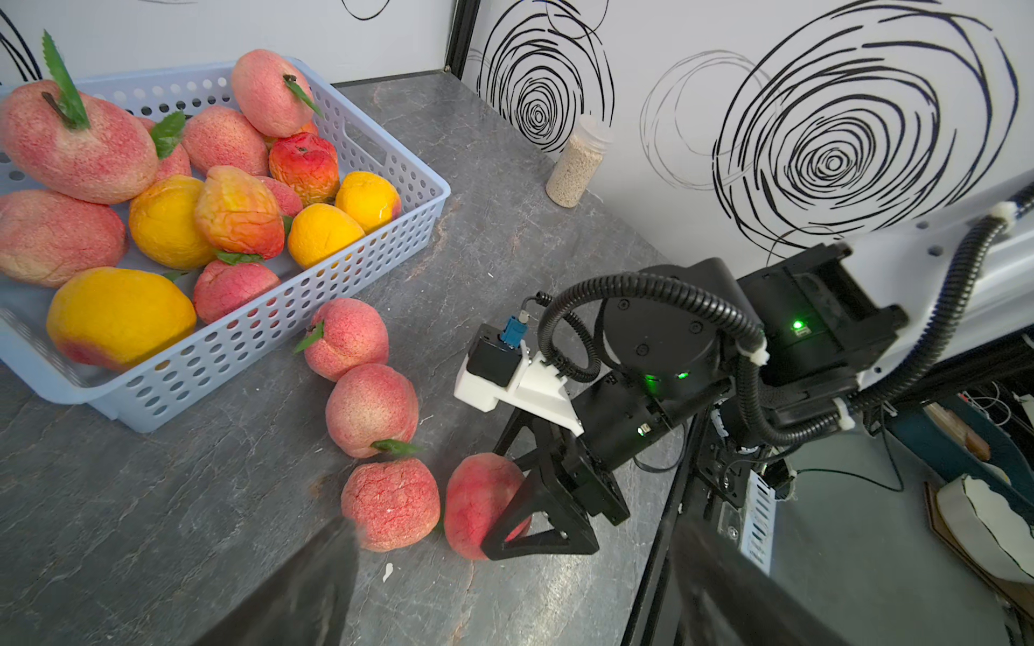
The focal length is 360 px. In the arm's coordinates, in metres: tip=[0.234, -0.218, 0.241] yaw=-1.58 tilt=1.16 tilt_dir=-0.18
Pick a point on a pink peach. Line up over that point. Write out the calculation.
Pink peach: pixel (371, 405)
Spot straight below the gripper: (394, 591)
Offset right in the image ≈ -0.045 m
Offset up in the image ≈ 0.101 m
Image right, in the arm's axes = (cos(yaw), sin(yaw)) = (cos(-1.58), sin(-1.58)) = (-0.009, -1.000)
Image up, in the arm's axes = (-sin(yaw), cos(yaw)) = (1.000, -0.009)
Move = offset right × image right + offset up × image up = -0.045 × (-0.009, -1.000) + 0.101 × (1.000, -0.009) = (0.101, 0.044) m
Target = tip + move = (0.234, -0.218) + (0.101, 0.044) = (0.335, -0.174) m
Distance to move = √(0.101² + 0.044²) = 0.110 m
Lined up already (within 0.02 m)? 0.110 ≥ 0.02, so no
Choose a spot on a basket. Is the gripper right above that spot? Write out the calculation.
Basket: pixel (145, 395)
Spot straight below the gripper: (394, 591)
Offset right in the image ≈ -0.181 m
Offset up in the image ≈ 0.091 m
Image right, in the arm's axes = (cos(yaw), sin(yaw)) = (cos(-1.58), sin(-1.58)) = (-0.009, -1.000)
Image up, in the arm's axes = (-sin(yaw), cos(yaw)) = (1.000, -0.009)
Move = offset right × image right + offset up × image up = -0.181 × (-0.009, -1.000) + 0.091 × (1.000, -0.009) = (0.093, 0.180) m
Target = tip + move = (0.234, -0.218) + (0.093, 0.180) = (0.327, -0.038) m
Distance to move = √(0.093² + 0.180²) = 0.203 m
Lined up (within 0.02 m)? 0.203 ≥ 0.02, so no
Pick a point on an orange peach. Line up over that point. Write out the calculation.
Orange peach: pixel (238, 218)
Spot straight below the gripper: (394, 591)
Offset right in the image ≈ -0.172 m
Offset up in the image ≈ 0.214 m
Image right, in the arm's axes = (cos(yaw), sin(yaw)) = (cos(-1.58), sin(-1.58)) = (-0.009, -1.000)
Image up, in the arm's axes = (-sin(yaw), cos(yaw)) = (1.000, -0.009)
Move = offset right × image right + offset up × image up = -0.172 × (-0.009, -1.000) + 0.214 × (1.000, -0.009) = (0.216, 0.170) m
Target = tip + move = (0.234, -0.218) + (0.216, 0.170) = (0.450, -0.048) m
Distance to move = √(0.216² + 0.170²) = 0.275 m
Lined up already (within 0.02 m)? 0.275 ≥ 0.02, so no
